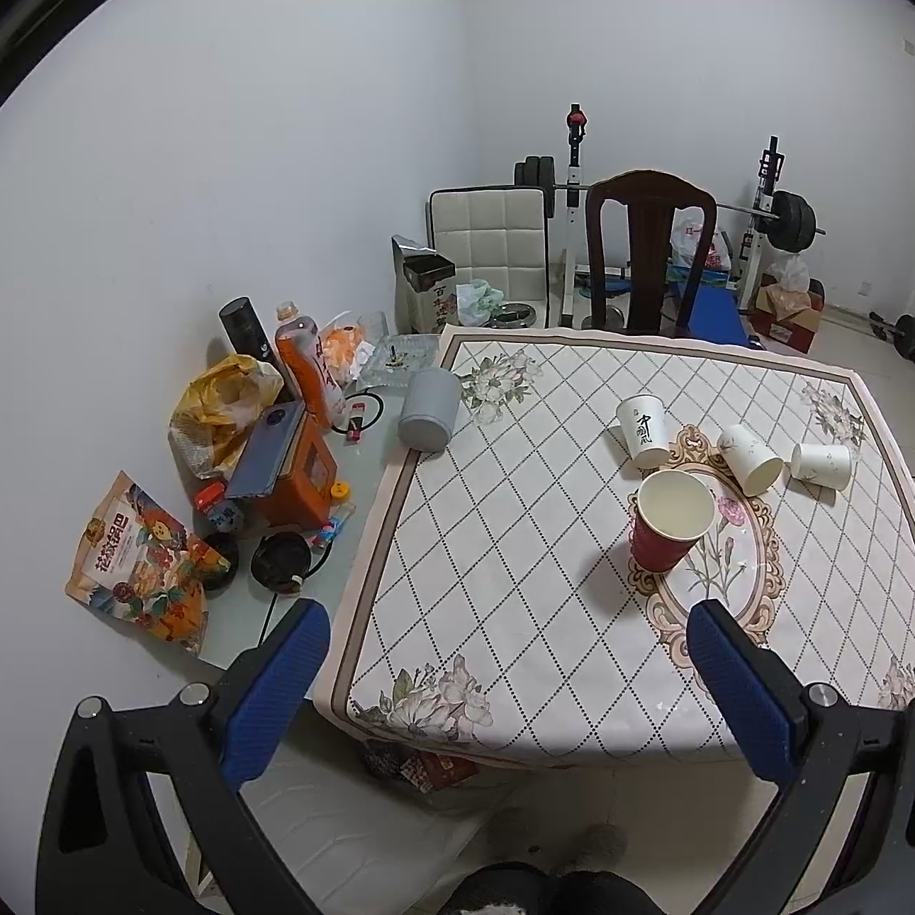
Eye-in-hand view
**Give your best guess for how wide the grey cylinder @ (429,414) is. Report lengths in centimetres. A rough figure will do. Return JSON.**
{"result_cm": 8}

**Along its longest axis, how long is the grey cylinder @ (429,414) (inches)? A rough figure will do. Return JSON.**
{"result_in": 5}

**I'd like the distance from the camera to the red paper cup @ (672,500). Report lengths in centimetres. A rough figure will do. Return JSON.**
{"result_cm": 44}

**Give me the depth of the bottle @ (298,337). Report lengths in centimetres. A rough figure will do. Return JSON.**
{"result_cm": 55}

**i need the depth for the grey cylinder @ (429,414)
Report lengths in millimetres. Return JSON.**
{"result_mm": 584}

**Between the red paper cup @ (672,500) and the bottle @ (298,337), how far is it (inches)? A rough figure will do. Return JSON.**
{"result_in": 21}

